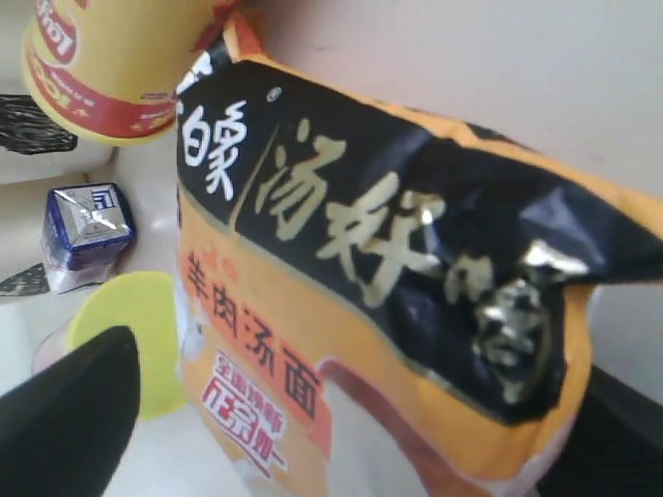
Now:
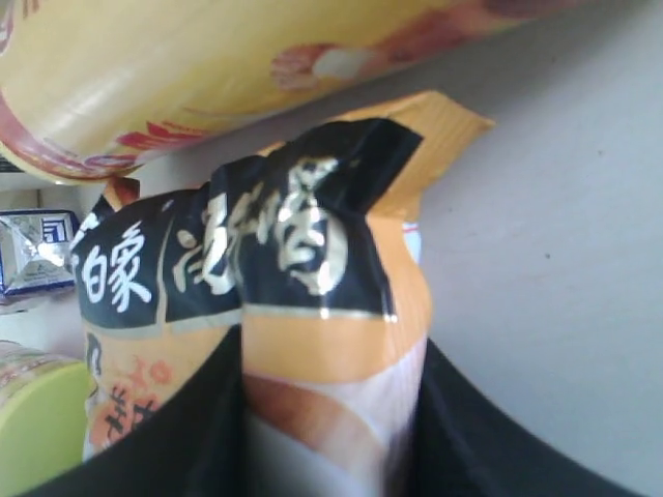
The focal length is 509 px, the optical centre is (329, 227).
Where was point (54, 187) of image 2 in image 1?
[97, 167]
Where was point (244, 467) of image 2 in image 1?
on the gripper
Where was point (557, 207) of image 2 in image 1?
out of view
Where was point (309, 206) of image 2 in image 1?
moved
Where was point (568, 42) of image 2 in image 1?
out of view
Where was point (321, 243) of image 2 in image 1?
moved
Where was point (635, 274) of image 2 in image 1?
out of view
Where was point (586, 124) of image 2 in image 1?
out of view
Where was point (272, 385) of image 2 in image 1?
moved
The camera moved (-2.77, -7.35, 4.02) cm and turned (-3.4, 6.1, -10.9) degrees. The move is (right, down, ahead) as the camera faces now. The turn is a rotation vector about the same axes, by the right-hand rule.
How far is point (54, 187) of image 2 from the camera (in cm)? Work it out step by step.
In image 1: (97, 167)
Lens distortion: small
Without the rotation = (97, 167) rotated by (3.4, -6.1, 10.9) degrees = (45, 81)
Shift in y = 81 − 187 = -106 px
Pixels from centre = 81 − 227 = -146 px
Depth = (focal length × move down − pixels from centre × move ahead) / shift = (509 × (-7.35) − (-146) × 4.02) / (-106) = (-3741.15 − (-586.92)) / (-106) = -3154.23 / (-106) = 29.8 cm
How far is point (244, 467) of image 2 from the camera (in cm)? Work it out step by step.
In image 1: it moves with the camera, so can't triangulate
Depth ≈ 6.5 cm
